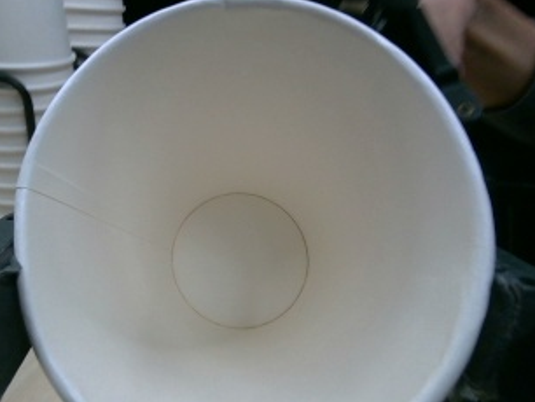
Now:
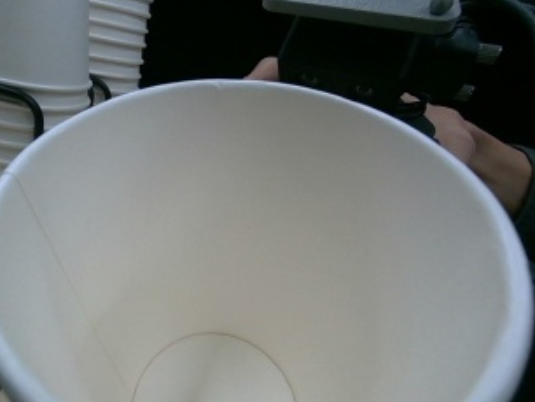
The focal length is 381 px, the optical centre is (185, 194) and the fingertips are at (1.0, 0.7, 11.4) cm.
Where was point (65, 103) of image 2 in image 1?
[52, 80]
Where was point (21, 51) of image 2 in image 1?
out of view
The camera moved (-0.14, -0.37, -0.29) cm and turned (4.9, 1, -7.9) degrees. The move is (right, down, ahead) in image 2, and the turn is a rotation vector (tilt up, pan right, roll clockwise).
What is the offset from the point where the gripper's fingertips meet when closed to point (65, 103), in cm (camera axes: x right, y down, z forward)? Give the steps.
Same point in image 1: (52, 80)
Lens distortion: small
Corrected for the turn = (52, 80) rotated by (-4.9, -1, 7.9) degrees = (62, 97)
Disparity in y = 97 − 103 = -6 px, too small to triangulate
Depth by eye ≈ 26.6 cm
Right of the camera = (x − centre x) × depth / focal length = (65 − 185) × 26.6 / 381 = -8.4 cm
Down from the camera = (y − centre y) × depth / focal length = (103 − 194) × 26.6 / 381 = -6.4 cm
Offset = (right, down, depth) − fingertips = (-8.4, -6.4, 26.6) − (1.0, 0.7, 11.4) = (-9.4, -7.1, 15.2) cm
Between the fingers? no
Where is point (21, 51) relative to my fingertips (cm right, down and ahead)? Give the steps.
Same point in image 1: out of view, so can't triangulate
Depth by eye ≈ 24.2 cm
Right of the camera = (x − centre x) × depth / focal length = (21 − 185) × 24.2 / 381 = -10.4 cm
Down from the camera = (y − centre y) × depth / focal length = (51 − 194) × 24.2 / 381 = -9.1 cm
Offset = (right, down, depth) − fingertips = (-10.4, -9.1, 24.2) − (1.0, 0.7, 11.4) = (-11.4, -9.8, 12.8) cm
Between the fingers? no
